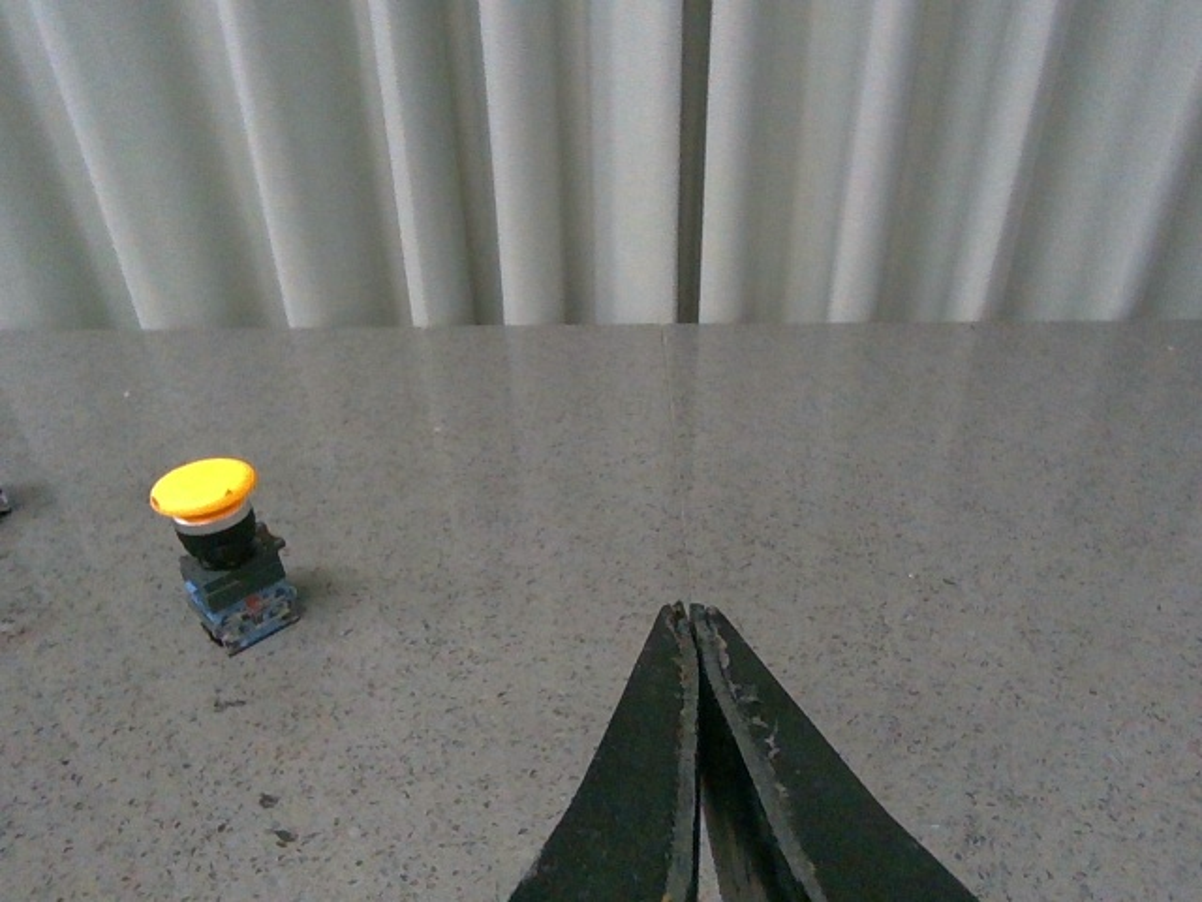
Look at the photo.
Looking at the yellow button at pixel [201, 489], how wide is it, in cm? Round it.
4 cm
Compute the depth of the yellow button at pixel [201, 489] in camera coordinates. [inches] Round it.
11 in
